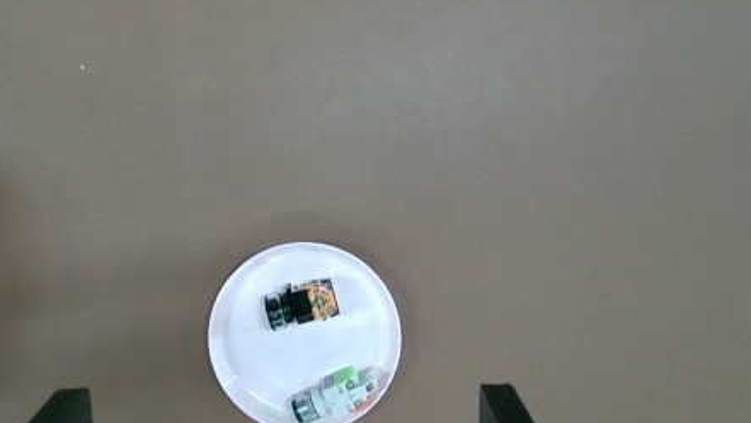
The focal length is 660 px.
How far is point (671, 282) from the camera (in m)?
0.640
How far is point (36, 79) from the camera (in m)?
0.645
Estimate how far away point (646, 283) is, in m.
0.640
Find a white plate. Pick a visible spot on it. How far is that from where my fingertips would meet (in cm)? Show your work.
Where the fingertips would meet: at (285, 400), depth ≈ 16.4 cm
White plate: at (263, 365), depth ≈ 64.4 cm
Ahead = object depth − fingertip depth = 64.4 − 16.4 = 48.0 cm
Right of the fingertips ≈ -5.4 cm
Down from the fingertips ≈ 14.2 cm
Distance = √(ahead² + right² + down²) = √(48.0² + (-5.4)² + 14.2²) = 50.3 cm
